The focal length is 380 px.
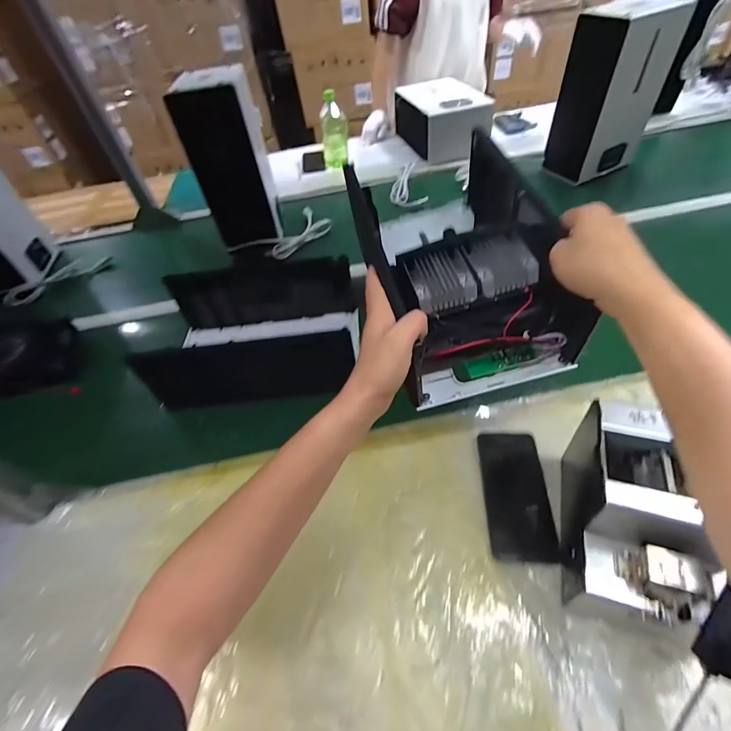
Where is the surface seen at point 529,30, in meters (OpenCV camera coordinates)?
(0.487, -0.993, 1.127)

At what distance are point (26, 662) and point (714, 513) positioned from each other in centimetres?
65.9

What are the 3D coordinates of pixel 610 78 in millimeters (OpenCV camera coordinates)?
(547, -641, 850)

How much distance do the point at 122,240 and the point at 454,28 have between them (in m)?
1.204

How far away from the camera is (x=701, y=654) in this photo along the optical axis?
306 mm

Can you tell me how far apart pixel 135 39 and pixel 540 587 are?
2.720m

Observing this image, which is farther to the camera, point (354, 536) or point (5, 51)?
point (5, 51)

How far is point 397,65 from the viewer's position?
1292 millimetres

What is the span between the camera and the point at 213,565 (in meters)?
0.302

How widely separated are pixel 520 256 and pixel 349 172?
0.259 metres

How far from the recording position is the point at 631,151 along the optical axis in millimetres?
1007

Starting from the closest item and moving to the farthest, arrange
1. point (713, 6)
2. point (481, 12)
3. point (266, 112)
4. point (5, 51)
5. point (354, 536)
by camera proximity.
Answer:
point (354, 536)
point (713, 6)
point (481, 12)
point (5, 51)
point (266, 112)

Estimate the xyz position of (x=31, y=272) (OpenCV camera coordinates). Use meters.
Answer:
(-0.812, -0.226, 0.923)

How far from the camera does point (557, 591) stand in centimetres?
41.0

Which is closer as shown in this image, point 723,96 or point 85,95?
point 85,95

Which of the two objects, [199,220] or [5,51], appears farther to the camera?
[5,51]

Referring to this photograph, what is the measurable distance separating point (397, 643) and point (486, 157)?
1.958 feet

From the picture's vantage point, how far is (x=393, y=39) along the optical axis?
1.229 meters

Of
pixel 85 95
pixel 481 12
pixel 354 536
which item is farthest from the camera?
pixel 481 12

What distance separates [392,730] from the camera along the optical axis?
13.75 inches

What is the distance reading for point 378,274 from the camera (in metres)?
0.414

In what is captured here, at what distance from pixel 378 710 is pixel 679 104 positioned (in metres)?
1.799

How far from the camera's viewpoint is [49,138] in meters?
1.980
